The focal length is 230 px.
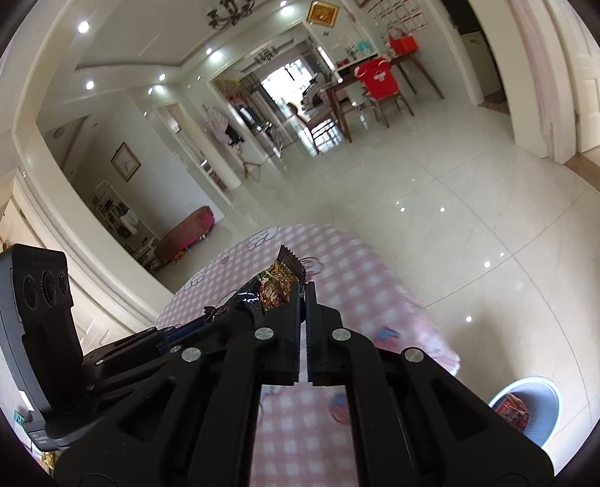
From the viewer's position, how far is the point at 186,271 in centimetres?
259.3

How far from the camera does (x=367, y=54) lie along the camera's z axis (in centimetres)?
295.3

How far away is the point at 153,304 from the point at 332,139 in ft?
9.558

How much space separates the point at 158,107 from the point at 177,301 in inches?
144.33

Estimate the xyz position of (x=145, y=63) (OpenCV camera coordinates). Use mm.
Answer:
(-2177, -2453, 1941)

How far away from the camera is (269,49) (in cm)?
358.5

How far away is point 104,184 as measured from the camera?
269.4 centimetres

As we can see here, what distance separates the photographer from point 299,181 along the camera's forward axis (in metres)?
2.531

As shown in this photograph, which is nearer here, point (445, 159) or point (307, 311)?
point (307, 311)

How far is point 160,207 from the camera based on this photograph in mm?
3077

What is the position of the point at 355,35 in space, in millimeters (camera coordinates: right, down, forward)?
(972, -3623, 2766)

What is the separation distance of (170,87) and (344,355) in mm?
4766

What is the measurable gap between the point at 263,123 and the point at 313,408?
16.898 ft

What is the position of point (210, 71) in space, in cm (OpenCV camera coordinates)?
(-168.6, -315.0, 320.2)

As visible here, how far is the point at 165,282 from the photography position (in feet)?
9.332

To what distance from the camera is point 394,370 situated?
2.56 inches

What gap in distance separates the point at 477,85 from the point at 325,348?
277.3 cm

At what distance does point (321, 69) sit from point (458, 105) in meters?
3.305

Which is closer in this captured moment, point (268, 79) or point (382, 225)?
point (382, 225)

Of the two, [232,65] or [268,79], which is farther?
[268,79]

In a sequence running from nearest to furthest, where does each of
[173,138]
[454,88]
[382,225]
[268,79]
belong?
1. [382,225]
2. [454,88]
3. [173,138]
4. [268,79]

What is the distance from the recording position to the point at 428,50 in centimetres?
161.3

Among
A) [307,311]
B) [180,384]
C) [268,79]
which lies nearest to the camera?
[180,384]
